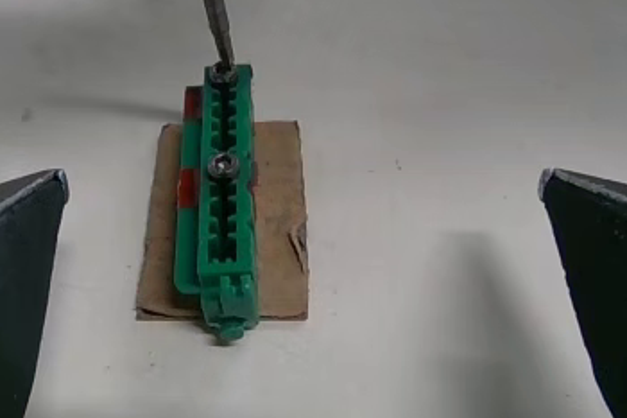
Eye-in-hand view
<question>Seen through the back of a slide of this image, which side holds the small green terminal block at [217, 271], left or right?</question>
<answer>Right.</answer>
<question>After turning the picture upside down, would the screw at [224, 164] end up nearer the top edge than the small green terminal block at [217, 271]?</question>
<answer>No.</answer>
